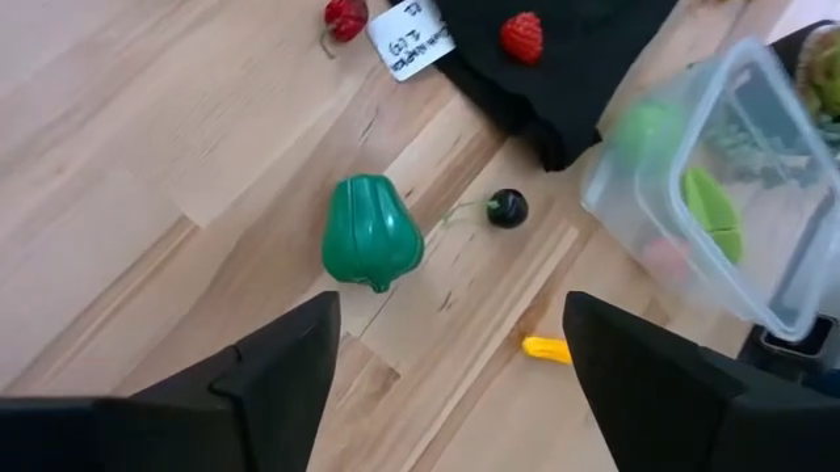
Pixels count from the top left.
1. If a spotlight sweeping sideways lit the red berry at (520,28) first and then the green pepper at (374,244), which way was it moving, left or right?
Left.
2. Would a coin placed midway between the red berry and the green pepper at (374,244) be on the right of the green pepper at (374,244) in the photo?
Yes.
